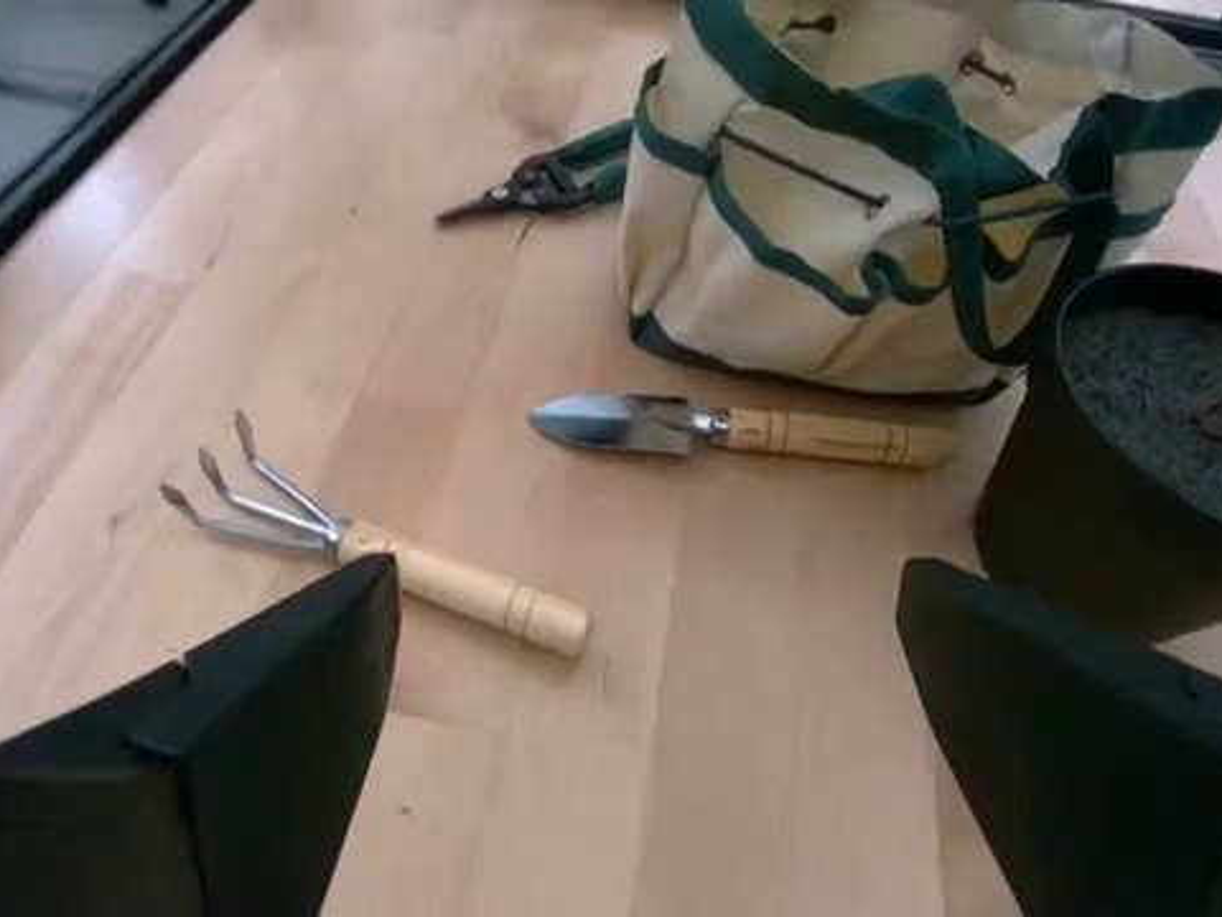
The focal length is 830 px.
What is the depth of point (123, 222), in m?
0.39
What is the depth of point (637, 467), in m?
0.33
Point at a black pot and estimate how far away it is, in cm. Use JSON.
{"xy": [1098, 538], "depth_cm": 25.5}
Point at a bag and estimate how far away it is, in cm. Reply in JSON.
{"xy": [910, 154], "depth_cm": 26.0}
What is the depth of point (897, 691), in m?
0.28
